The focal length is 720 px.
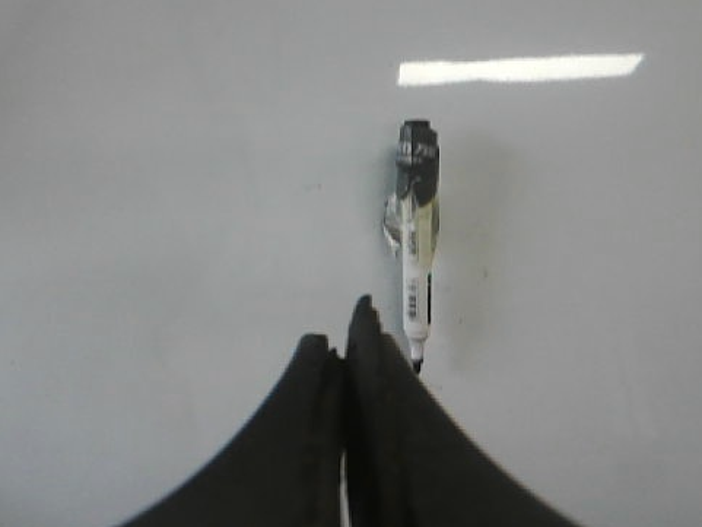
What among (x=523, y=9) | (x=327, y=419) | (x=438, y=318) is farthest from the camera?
(x=438, y=318)

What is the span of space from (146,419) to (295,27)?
0.228 meters

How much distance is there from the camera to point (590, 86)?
1.203 feet

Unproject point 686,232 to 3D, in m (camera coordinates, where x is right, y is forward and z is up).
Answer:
(0.178, 0.384, 0.016)

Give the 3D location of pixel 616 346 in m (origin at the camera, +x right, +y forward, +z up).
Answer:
(0.145, 0.398, -0.045)

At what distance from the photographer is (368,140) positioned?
0.372 m

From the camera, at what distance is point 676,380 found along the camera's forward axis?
1.319 feet

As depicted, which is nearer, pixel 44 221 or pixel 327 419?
pixel 327 419

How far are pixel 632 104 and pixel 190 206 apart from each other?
23.6cm

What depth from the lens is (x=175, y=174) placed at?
1.229 feet

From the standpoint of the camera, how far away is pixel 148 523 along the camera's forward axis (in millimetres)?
63

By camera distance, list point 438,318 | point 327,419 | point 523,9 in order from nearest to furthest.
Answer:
point 327,419 → point 523,9 → point 438,318

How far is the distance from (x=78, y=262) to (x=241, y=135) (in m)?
0.111

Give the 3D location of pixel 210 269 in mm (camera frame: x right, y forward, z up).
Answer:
(-75, 387, -3)

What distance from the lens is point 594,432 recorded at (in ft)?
1.343

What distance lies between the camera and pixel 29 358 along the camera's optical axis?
1.299ft

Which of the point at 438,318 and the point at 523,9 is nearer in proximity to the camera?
the point at 523,9

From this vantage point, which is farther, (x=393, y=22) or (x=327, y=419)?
(x=393, y=22)

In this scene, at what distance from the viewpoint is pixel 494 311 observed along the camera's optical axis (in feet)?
1.292

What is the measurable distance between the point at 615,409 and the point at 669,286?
0.074m

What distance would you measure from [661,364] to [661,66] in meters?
0.160

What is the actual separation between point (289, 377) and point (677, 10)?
34.4 centimetres

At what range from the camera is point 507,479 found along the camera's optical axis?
0.239 ft
